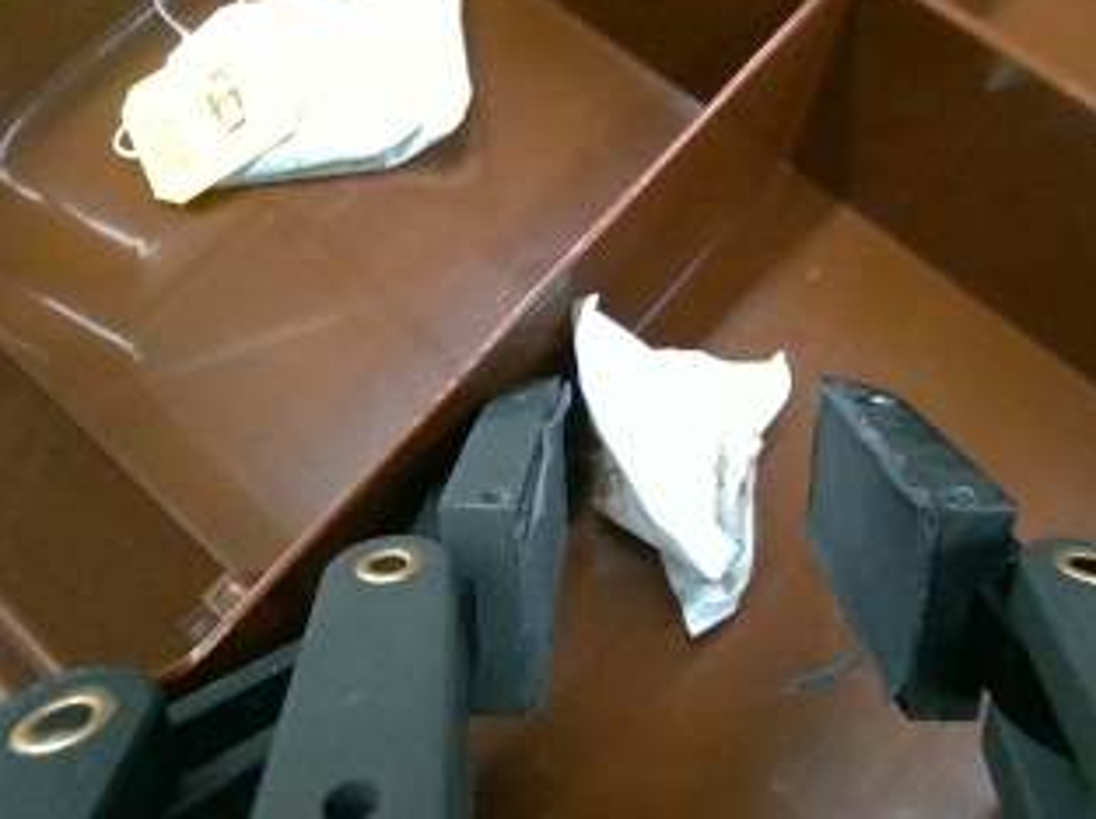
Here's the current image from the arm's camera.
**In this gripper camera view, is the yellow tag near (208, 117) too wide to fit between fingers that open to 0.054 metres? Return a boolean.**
False

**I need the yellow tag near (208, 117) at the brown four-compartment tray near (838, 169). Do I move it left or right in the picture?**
Right.

